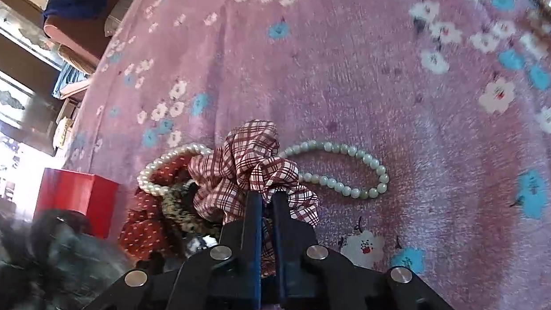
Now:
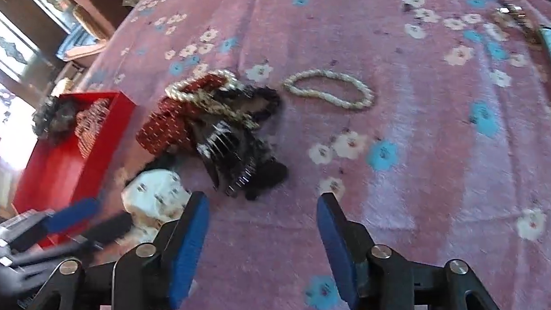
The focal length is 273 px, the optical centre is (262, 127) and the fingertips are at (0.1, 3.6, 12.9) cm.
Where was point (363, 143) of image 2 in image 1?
[381, 249]
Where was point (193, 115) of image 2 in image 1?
[171, 217]
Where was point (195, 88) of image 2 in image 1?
[169, 176]
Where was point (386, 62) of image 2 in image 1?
[404, 121]
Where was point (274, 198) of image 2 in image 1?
out of view
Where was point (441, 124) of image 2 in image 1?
[480, 210]
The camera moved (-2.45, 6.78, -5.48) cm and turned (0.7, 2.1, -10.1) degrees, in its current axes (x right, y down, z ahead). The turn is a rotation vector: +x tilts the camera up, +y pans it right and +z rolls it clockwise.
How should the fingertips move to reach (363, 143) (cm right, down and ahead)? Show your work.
Same point in image 1: (381, 249)
Lens distortion: too large to triangulate
Estimated depth ~ 18.7 cm
Right of the camera ~ 7.3 cm
Down from the camera ~ 1.1 cm
From the fingertips = (right, down, depth) - fingertips = (7.3, 1.1, 18.7) - (0.1, 3.6, 12.9) = (7.2, -2.5, 5.8) cm
Would the fingertips close on that exact spot? no
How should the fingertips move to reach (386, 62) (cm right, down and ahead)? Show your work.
Same point in image 1: (404, 121)
Lens distortion: too large to triangulate
Estimated depth ~ 21.1 cm
Right of the camera ~ 10.6 cm
Down from the camera ~ -5.5 cm
From the fingertips = (right, down, depth) - fingertips = (10.6, -5.5, 21.1) - (0.1, 3.6, 12.9) = (10.5, -9.1, 8.2) cm
Would the fingertips close on that exact spot? no
